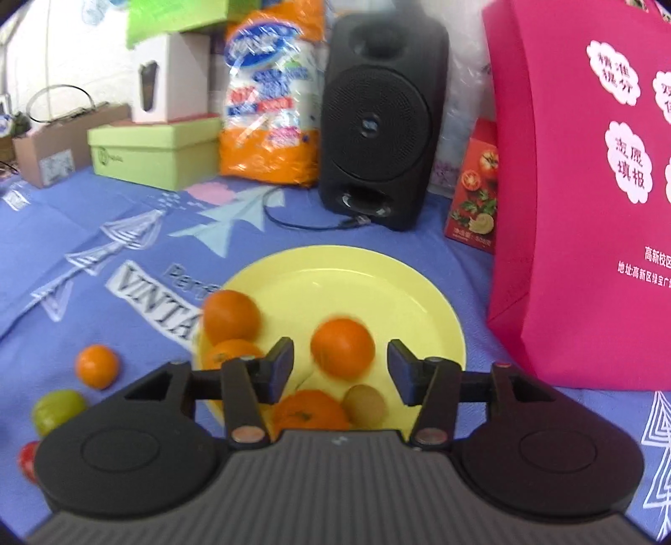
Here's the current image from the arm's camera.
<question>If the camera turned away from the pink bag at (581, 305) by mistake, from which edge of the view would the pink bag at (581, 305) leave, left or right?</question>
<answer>right</answer>
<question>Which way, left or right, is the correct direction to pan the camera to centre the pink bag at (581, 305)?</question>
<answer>right</answer>
